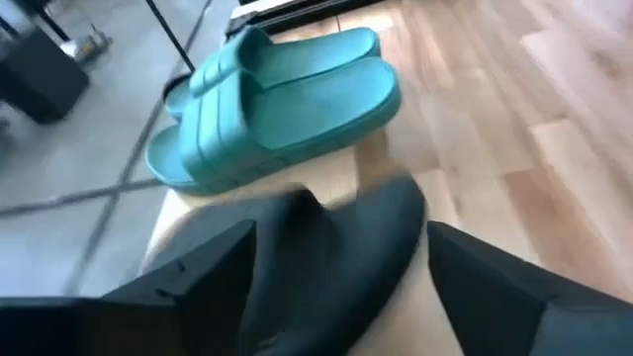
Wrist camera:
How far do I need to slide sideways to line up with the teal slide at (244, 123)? left by 7.2 centimetres
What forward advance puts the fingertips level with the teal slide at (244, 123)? 17.0 centimetres
